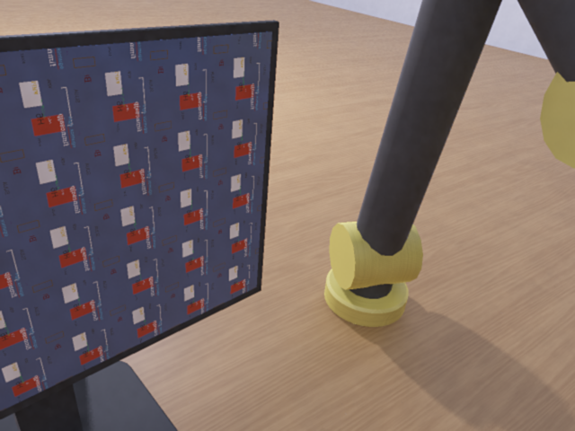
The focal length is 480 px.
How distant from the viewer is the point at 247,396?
600mm

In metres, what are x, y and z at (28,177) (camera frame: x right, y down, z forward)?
(-0.196, -0.029, 0.360)

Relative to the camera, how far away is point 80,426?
52.6 centimetres

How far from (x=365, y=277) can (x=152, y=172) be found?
0.36m

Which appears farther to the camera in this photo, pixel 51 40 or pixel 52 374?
pixel 52 374

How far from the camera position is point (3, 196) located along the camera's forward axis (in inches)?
13.94

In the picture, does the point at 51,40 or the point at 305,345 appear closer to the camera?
the point at 51,40

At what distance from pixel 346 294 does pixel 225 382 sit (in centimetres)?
22.6

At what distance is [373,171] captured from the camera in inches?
24.85

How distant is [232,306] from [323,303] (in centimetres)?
14.5

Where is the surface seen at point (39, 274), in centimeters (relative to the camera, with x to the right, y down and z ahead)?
(-20.9, 5.0, 40.2)

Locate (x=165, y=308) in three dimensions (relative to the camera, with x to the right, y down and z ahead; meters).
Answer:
(-0.133, 0.101, 0.520)

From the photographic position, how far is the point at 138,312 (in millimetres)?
496

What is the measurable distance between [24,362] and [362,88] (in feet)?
5.41

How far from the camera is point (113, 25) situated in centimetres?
250.8

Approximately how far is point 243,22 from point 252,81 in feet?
0.18

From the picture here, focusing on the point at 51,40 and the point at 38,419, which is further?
the point at 38,419

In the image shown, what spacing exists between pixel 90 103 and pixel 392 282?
50.1 centimetres

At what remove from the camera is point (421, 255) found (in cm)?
69.5

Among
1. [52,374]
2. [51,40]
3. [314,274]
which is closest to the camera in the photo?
[51,40]

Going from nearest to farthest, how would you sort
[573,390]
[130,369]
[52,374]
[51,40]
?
[51,40] < [52,374] < [130,369] < [573,390]

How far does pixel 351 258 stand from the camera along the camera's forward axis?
0.68 meters

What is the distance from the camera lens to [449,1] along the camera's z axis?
1.516 ft
